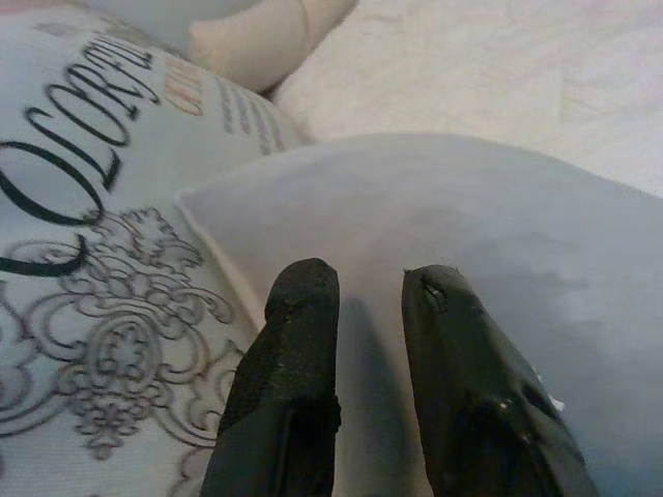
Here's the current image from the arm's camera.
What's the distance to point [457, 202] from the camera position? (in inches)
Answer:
6.2 inches
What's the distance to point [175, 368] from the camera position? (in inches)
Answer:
5.5 inches
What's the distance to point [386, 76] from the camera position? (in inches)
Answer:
25.3 inches
